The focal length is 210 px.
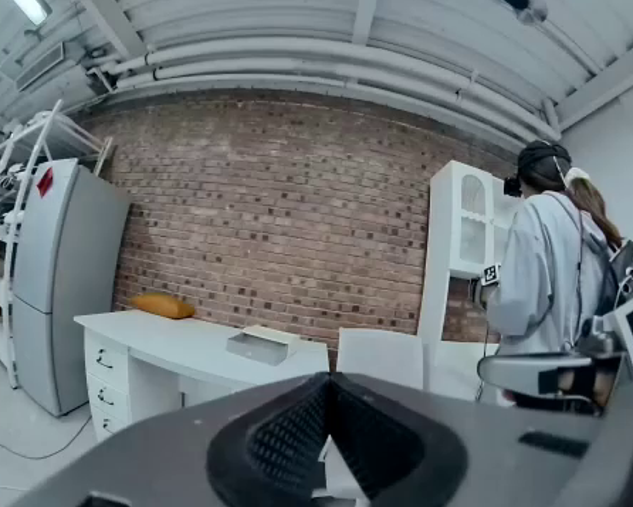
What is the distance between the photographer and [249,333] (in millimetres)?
936

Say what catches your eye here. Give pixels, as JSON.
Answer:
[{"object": "grey fridge", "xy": [63, 281]}]

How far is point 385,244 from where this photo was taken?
133.2 cm

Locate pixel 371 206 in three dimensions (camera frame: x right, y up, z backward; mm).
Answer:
(356, 310, -1363)

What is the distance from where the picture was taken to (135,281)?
1.25m

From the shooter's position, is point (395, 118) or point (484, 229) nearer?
point (484, 229)

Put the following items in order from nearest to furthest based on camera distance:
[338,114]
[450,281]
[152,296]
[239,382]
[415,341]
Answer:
[239,382]
[415,341]
[152,296]
[450,281]
[338,114]

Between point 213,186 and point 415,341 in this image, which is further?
point 213,186

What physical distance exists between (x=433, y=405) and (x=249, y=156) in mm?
1600

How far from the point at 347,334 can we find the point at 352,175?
3.310 feet

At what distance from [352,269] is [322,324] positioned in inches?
15.30

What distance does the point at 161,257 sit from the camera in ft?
4.22

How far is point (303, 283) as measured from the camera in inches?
50.68

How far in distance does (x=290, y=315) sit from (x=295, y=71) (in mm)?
1716

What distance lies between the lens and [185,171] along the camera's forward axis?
4.495 ft

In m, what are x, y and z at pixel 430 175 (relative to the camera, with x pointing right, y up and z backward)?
(0.827, 0.580, -1.409)

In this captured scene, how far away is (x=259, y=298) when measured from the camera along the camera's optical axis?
1268 mm

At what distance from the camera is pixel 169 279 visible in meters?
1.27
